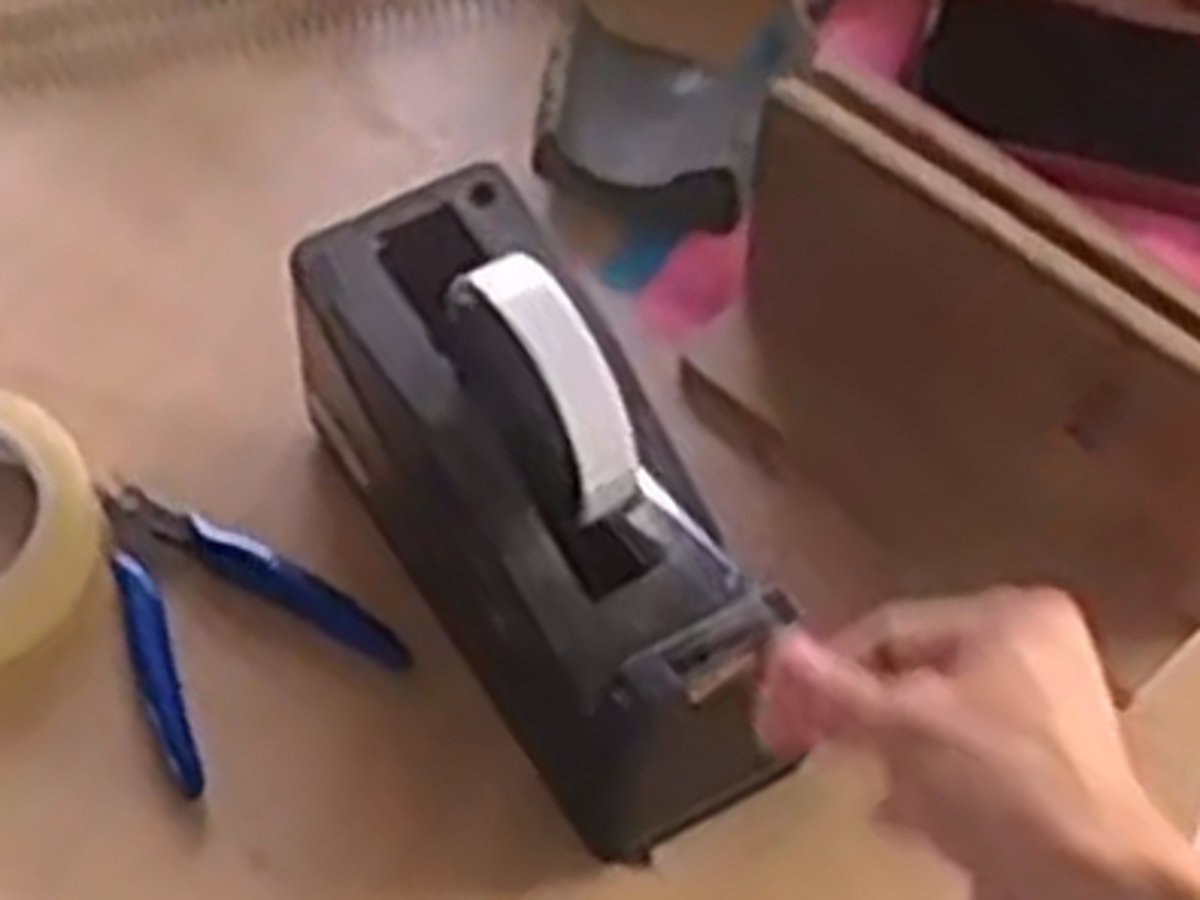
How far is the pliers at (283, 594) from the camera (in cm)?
69.8
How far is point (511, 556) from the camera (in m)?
0.625
